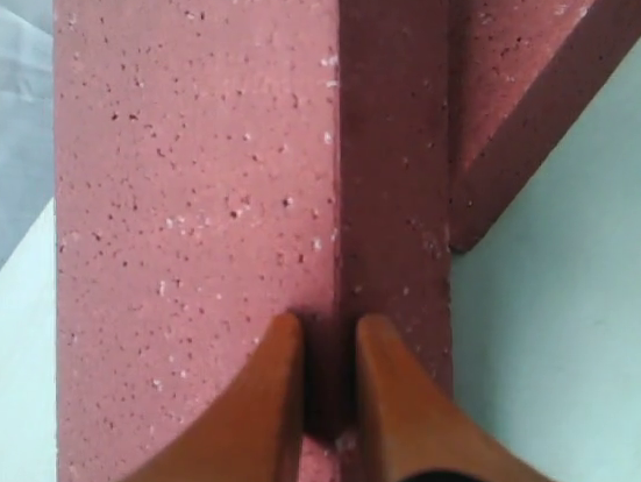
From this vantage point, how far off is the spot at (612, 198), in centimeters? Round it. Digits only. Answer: 18
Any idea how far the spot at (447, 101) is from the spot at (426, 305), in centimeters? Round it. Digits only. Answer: 5
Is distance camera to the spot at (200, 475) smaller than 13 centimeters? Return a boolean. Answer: True
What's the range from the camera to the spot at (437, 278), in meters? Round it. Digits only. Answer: 0.14
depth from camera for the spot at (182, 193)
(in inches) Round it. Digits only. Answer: 5
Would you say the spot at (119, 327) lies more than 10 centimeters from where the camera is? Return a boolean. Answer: True
